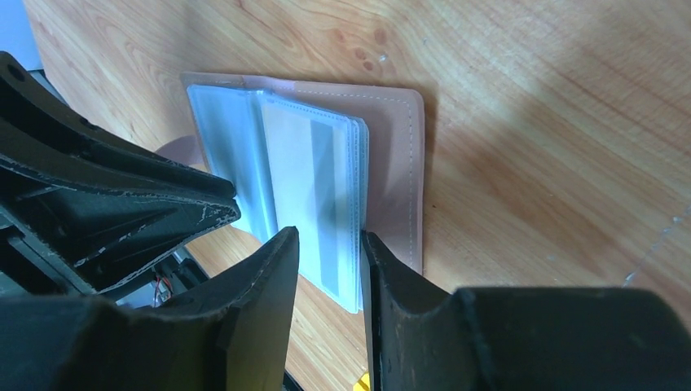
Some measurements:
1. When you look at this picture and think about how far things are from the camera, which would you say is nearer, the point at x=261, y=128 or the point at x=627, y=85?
The point at x=627, y=85
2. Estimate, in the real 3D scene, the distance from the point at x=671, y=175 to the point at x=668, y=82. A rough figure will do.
2 centimeters
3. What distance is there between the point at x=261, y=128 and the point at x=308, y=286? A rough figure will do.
11 centimeters
